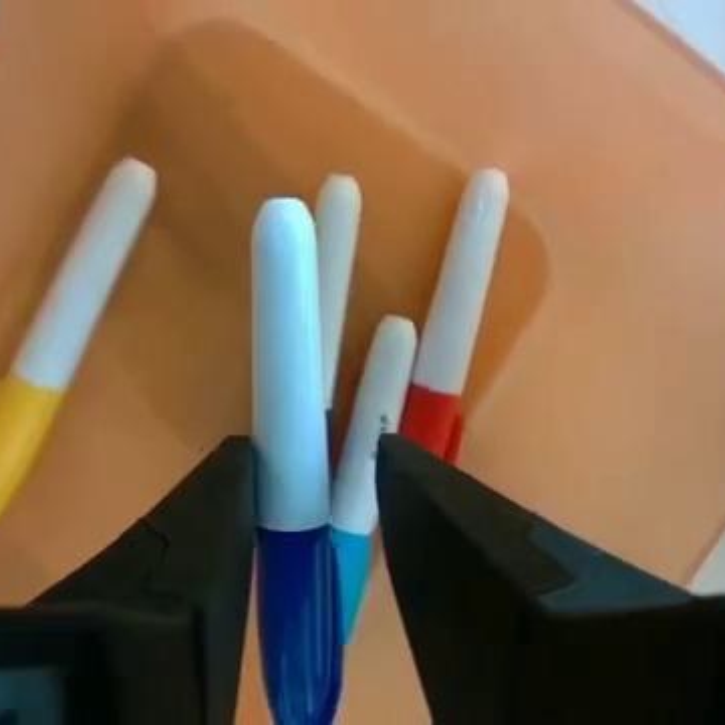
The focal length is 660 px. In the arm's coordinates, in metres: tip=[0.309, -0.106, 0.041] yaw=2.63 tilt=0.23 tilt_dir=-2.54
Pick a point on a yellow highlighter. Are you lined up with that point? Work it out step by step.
Yellow highlighter: at (11, 423)
Spot straight below the gripper: (330, 474)
Gap right in the image: about -0.061 m
Gap up in the image: about 0.001 m
Image right, in the arm's axes = (cos(yaw), sin(yaw)) = (cos(2.63), sin(2.63)) = (-0.872, 0.490)
Image up, in the arm's axes = (-sin(yaw), cos(yaw)) = (-0.490, -0.872)
Move = gap right * image right + gap up * image up = -0.061 * (-0.872, 0.490) + 0.001 * (-0.490, -0.872) = (0.053, -0.031) m
Goal = tip + move = (0.309, -0.106) + (0.053, -0.031) = (0.362, -0.137) m
Distance to move = sqrt(0.053^2 + (-0.031)^2) = 0.061 m
Lined up (within 0.02 m)? 0.061 >= 0.02, so no
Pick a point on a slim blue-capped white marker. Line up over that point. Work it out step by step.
Slim blue-capped white marker: at (301, 643)
Spot straight below the gripper: (330, 474)
Gap right in the image: about -0.007 m
Gap up in the image: about -0.021 m
Image right, in the arm's axes = (cos(yaw), sin(yaw)) = (cos(2.63), sin(2.63)) = (-0.872, 0.490)
Image up, in the arm's axes = (-sin(yaw), cos(yaw)) = (-0.490, -0.872)
Move = gap right * image right + gap up * image up = -0.007 * (-0.872, 0.490) + (-0.021) * (-0.490, -0.872) = (0.016, 0.015) m
Goal = tip + move = (0.309, -0.106) + (0.016, 0.015) = (0.325, -0.091) m
Distance to move = sqrt(0.016^2 + 0.015^2) = 0.022 m
Already lined up (within 0.02 m)? 0.022 >= 0.02, so no
